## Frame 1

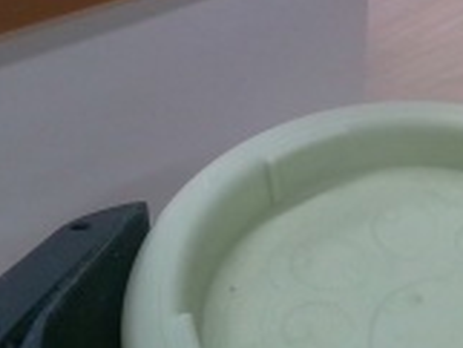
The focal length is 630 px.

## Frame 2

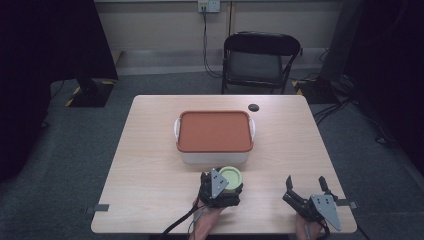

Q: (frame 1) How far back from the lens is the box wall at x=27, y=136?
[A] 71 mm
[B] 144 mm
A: [B] 144 mm
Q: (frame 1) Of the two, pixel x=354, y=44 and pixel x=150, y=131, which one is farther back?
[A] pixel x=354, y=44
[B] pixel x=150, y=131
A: [A] pixel x=354, y=44
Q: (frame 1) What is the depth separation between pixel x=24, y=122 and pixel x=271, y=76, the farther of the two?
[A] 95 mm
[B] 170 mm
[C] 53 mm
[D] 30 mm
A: [D] 30 mm
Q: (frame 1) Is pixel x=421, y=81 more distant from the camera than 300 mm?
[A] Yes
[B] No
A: [B] No
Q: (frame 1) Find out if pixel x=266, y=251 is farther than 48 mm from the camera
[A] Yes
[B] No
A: [A] Yes
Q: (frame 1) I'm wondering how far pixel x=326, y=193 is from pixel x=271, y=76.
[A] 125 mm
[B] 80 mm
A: [B] 80 mm
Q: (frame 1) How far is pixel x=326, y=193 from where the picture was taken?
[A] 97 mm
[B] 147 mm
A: [A] 97 mm
